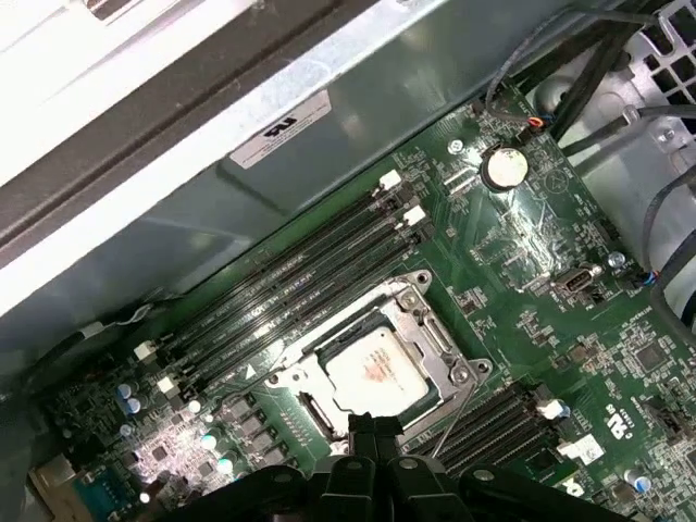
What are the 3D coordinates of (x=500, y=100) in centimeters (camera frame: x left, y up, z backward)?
(-7.8, 8.6, -22.0)

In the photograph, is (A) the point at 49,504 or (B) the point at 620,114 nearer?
(A) the point at 49,504

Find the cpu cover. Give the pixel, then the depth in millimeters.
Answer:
(432, 340), 216 millimeters

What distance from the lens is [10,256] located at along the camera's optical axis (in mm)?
78

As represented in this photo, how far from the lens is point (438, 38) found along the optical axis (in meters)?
0.125

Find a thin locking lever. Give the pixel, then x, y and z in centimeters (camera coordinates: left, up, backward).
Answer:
[456,422], at (-5.6, -8.0, -22.1)

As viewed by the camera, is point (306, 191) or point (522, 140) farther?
point (522, 140)

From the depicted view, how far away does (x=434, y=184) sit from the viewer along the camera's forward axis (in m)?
0.222

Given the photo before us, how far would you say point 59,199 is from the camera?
0.076 meters

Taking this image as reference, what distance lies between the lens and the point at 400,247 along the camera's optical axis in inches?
8.56

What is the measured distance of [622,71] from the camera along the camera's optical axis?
0.767ft

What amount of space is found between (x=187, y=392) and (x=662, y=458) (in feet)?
0.805

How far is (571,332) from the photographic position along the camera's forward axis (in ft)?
0.723

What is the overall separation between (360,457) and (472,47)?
14.1 centimetres

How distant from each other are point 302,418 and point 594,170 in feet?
0.677

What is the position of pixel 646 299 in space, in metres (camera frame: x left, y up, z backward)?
(-0.154, -0.017, -0.219)

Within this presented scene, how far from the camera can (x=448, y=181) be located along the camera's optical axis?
221 millimetres

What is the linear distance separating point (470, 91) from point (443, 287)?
0.100 metres
